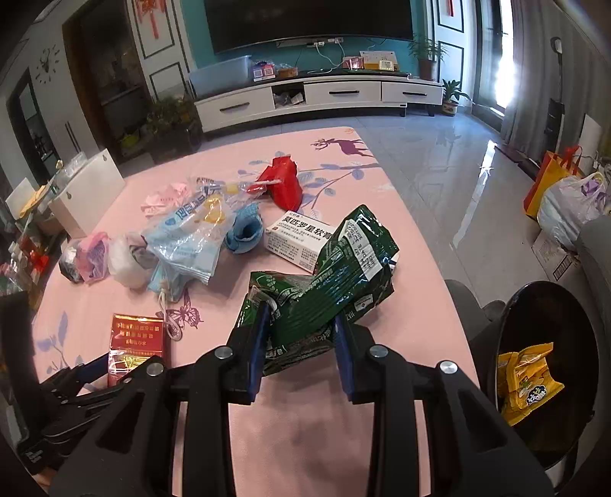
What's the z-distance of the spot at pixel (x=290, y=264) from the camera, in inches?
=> 9.5 in
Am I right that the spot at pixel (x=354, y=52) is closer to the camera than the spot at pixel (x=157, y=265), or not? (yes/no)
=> no
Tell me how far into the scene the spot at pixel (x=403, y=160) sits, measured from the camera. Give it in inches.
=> 44.7 in
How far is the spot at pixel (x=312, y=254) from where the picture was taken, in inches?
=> 8.7 in
